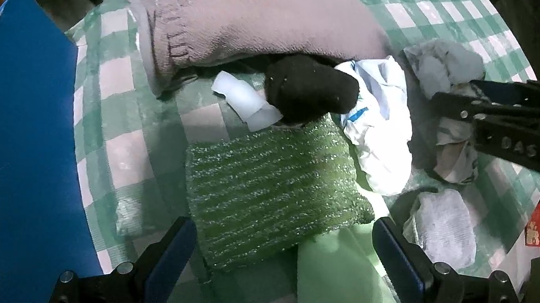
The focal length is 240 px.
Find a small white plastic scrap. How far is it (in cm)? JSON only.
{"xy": [242, 101], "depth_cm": 15.0}
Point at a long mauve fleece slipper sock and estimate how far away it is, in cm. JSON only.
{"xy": [254, 25], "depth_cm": 11.5}
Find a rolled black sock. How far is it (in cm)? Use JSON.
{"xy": [311, 90], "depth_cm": 11.2}
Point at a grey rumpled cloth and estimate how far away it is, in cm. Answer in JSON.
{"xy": [445, 70], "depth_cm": 15.4}
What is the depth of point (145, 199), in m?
0.13
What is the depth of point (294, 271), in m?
0.14
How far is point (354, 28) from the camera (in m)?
0.15
